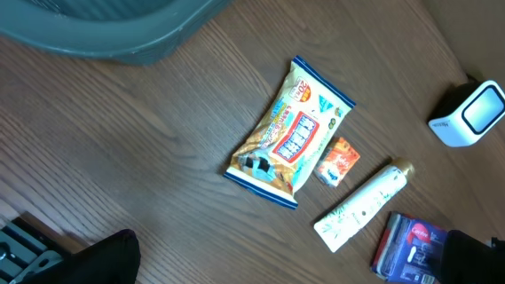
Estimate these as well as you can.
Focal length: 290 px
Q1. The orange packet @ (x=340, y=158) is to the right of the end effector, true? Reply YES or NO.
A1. YES.

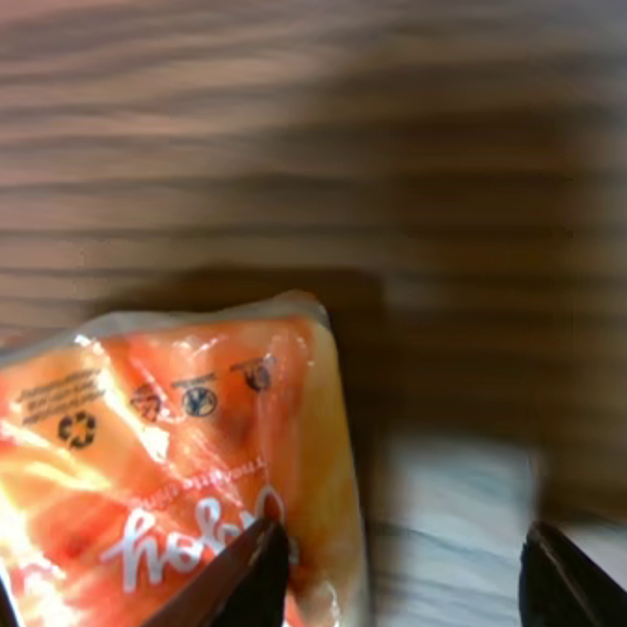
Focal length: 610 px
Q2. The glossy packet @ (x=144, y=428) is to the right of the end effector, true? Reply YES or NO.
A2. NO.

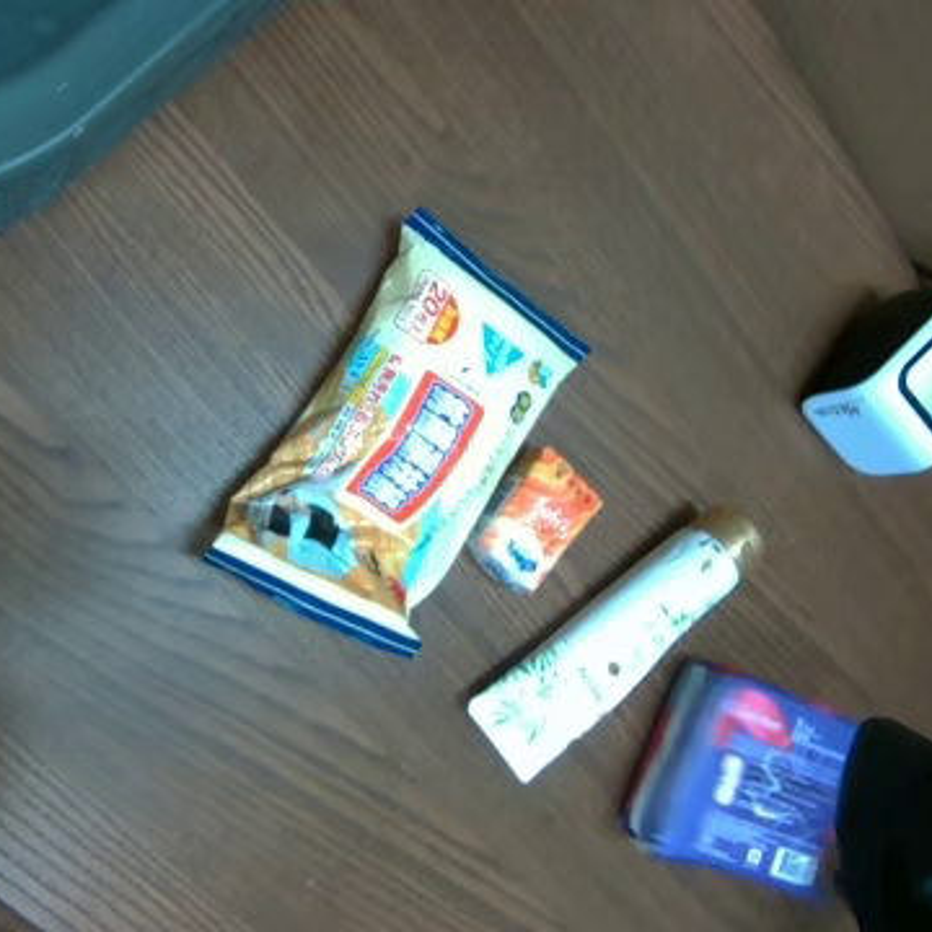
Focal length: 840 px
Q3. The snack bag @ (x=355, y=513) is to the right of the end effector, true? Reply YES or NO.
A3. NO.

